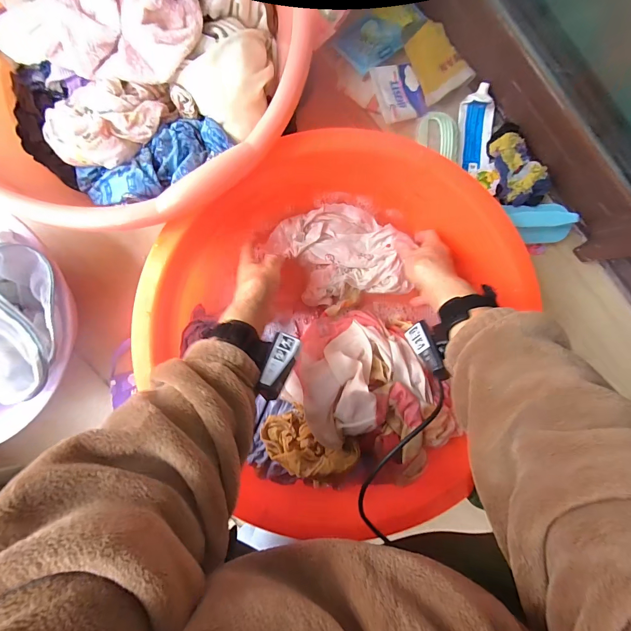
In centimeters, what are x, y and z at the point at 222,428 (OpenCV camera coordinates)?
(-7.4, 9.0, 25.9)

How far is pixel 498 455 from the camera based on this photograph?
247mm

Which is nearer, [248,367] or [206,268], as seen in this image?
[248,367]

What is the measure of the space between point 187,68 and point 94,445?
45.3 centimetres

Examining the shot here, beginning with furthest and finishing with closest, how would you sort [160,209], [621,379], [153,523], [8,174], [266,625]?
[621,379] → [8,174] → [160,209] → [153,523] → [266,625]

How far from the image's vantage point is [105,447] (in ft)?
0.73

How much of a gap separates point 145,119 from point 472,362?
477mm

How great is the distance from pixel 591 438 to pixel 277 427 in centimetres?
33.3

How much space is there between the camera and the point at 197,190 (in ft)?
1.23

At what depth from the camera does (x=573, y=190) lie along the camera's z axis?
496 millimetres

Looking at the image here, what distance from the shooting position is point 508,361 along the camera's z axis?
0.861ft

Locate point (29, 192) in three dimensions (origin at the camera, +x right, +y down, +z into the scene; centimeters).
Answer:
(-42.4, -18.2, 48.1)

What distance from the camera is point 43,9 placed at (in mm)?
373

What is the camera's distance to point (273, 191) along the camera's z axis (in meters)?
0.46

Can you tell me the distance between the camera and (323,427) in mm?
397

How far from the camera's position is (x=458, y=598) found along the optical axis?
179 mm

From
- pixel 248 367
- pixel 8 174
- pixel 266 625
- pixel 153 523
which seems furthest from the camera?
pixel 8 174

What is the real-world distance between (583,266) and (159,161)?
2.121 feet

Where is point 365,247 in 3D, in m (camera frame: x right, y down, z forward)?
(0.082, -0.111, 0.528)

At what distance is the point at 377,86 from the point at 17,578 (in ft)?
1.94

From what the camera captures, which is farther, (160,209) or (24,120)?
(24,120)

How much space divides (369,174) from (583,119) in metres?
0.28

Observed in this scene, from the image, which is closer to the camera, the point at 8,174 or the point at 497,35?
the point at 497,35
